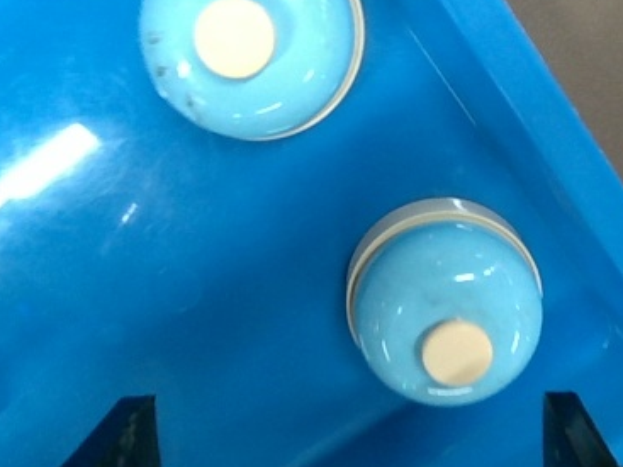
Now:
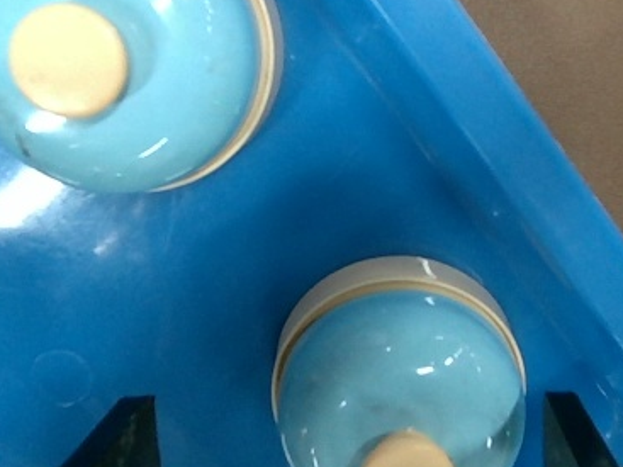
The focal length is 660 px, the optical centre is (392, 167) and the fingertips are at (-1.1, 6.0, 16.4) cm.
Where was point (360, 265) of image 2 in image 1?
[416, 204]
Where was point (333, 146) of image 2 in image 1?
[399, 111]
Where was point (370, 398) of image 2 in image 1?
[428, 296]
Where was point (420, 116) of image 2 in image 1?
[471, 90]
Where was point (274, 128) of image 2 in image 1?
[356, 95]
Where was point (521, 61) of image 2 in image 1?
[547, 50]
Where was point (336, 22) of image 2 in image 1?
[408, 16]
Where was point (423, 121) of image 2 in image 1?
[473, 94]
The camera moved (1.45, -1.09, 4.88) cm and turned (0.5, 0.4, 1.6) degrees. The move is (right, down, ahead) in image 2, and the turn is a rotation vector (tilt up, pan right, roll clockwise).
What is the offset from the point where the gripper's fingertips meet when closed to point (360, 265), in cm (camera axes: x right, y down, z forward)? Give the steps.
In image 1: (416, 204)
Lens distortion: small
Without the rotation = (416, 204) rotated by (-0.5, -0.4, -1.6) degrees = (413, 209)
Disparity in y = 209 - 265 = -56 px
Pixels from centre = 209 - 167 = 42 px
Depth = (focal length × move down - pixels from centre × move ahead) / disparity = (660 × (-1.09) - 42 × 4.88) / (-56) = (-719.4 - 204.96) / (-56) = -924.36 / (-56) = 16.5 cm
Right of the camera = (x - centre x) × depth / focal length = (360 - 392) × 16.5 / 660 = -0.8 cm
Down from the camera = (y - centre y) × depth / focal length = (265 - 167) × 16.5 / 660 = 2.5 cm
Offset = (right, down, depth) - fingertips = (-0.8, 2.5, 16.5) - (-1.1, 6.0, 16.4) = (0.3, -3.5, 0.1) cm
Between the fingers? no
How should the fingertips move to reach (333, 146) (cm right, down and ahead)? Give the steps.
In image 1: (399, 111)
Lens distortion: small
Without the rotation = (399, 111) rotated by (-0.5, -0.4, -1.6) degrees = (393, 117)
Disparity in x = 393 - 333 = 60 px
Pixels from centre = 393 - 392 = 1 px
Depth = (focal length × move right - pixels from centre × move ahead) / disparity = (660 × 1.45 - 1 × 4.88) / 60 = (957 - 4.88) / 60 = 952.12 / 60 = 15.9 cm
Right of the camera = (x - centre x) × depth / focal length = (333 - 392) × 15.9 / 660 = -1.4 cm
Down from the camera = (y - centre y) × depth / focal length = (146 - 167) × 15.9 / 660 = -0.5 cm
Offset = (right, down, depth) - fingertips = (-1.4, -0.5, 15.9) - (-1.1, 6.0, 16.4) = (-0.3, -6.5, -0.5) cm
Between the fingers? no
